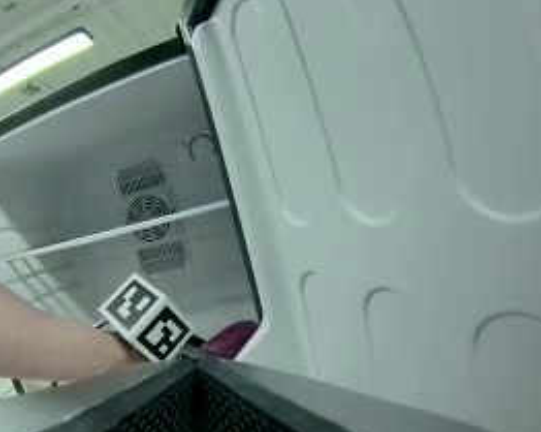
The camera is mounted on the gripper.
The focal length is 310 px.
Input: Is the surface at 279,170 farther from the camera than the surface at 15,81?
Output: No.
Input: When you look at this photo, can you tell me which of the two, the surface at 469,288 or the surface at 7,137, is positioned farther away from the camera that took it?
Output: The surface at 7,137.
Input: Distance of the surface at 186,27 from the lens? Measure in cm.
Output: 22.6 centimetres.
Input: Find the distance between the surface at 358,42 and the camera. Measure in cm.
Output: 11.9 centimetres.
Input: At what distance from the camera does the surface at 349,52 appear? Measure in cm.
Output: 12.4 centimetres.
Input: Roughly how far is the surface at 186,27 from the surface at 15,81 in the actual scene? Measure in cm.
Output: 282.3 centimetres.
